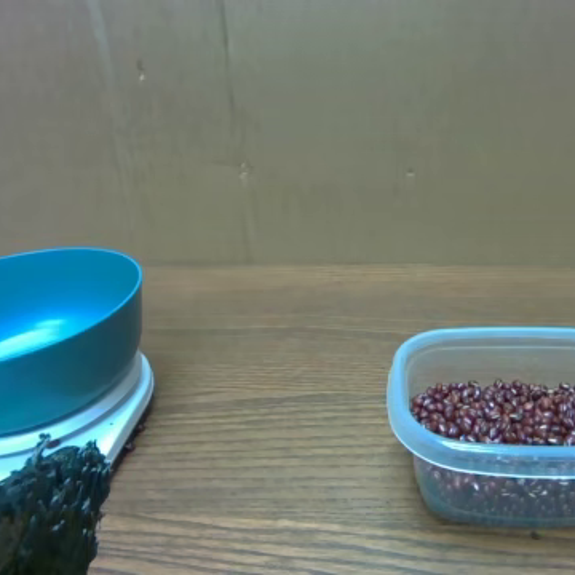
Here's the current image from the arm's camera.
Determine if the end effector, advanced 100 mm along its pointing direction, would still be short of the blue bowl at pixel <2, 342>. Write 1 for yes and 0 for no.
1

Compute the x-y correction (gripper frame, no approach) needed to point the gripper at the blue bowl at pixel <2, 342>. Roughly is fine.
left by 279 mm, down by 134 mm

